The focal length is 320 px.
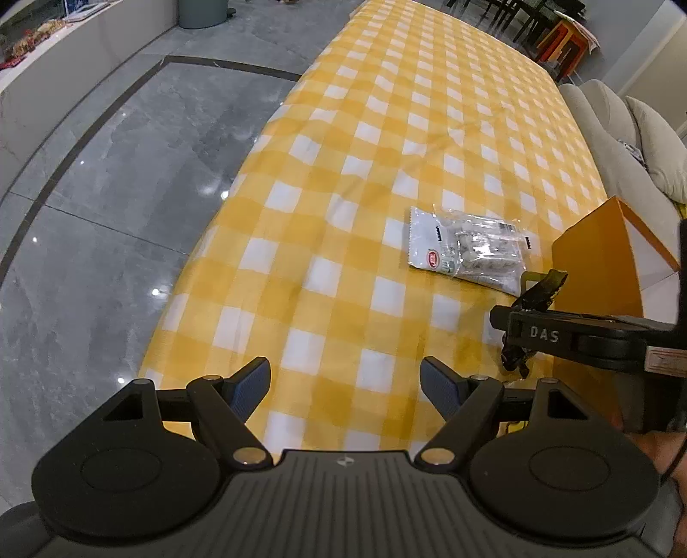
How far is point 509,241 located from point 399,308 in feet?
0.439

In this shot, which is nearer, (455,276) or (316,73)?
(455,276)

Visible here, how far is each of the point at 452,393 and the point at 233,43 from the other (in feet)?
4.749

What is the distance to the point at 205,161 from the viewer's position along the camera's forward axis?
74.0cm

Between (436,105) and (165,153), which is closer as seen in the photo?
(436,105)

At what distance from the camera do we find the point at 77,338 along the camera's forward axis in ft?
1.653

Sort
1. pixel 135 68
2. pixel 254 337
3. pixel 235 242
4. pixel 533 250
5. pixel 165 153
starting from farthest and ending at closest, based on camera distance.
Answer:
pixel 135 68 → pixel 165 153 → pixel 533 250 → pixel 235 242 → pixel 254 337

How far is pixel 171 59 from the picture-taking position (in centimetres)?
88.0

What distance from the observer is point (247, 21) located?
1091 mm

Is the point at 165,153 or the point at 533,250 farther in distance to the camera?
the point at 165,153

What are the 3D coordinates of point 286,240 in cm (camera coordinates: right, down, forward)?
(-4.8, -3.6, 25.4)

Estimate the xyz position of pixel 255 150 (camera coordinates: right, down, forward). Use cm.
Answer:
(-9.0, -13.5, 29.0)

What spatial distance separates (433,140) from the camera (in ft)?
1.159

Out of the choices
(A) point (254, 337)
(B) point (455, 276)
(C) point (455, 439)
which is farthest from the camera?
(B) point (455, 276)

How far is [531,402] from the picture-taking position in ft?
0.270

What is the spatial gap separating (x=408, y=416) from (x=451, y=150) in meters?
0.305

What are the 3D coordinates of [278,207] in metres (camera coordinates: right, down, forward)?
(-0.058, -0.066, 0.264)

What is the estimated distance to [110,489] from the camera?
0.129ft

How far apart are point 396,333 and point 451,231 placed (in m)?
0.110

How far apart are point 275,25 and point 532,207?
1.477 m

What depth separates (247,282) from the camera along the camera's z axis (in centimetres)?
23.3

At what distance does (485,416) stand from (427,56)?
607mm

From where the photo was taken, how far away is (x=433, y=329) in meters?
0.257
